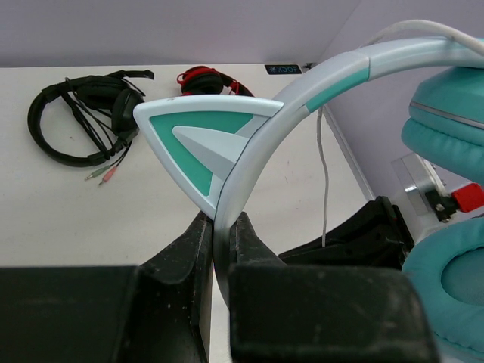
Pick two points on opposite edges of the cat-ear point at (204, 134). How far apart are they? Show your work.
Physical size ≈ 3.8 cm
Endpoints: (150, 101), (239, 155)
Size in pixels = √((239 − 150)² + (155 − 101)²) = 104 px
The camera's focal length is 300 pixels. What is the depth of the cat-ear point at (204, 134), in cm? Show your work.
Depth = focal length × physical size / size in pixels = 300 × 3.8 / 104 = 11.0 cm
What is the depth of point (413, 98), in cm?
12.3
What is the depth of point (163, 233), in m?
0.524
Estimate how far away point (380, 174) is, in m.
0.735
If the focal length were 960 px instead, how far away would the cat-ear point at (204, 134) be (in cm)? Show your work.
Depth = focal length × physical size / size in pixels = 960 × 3.8 / 104 = 35.1 cm
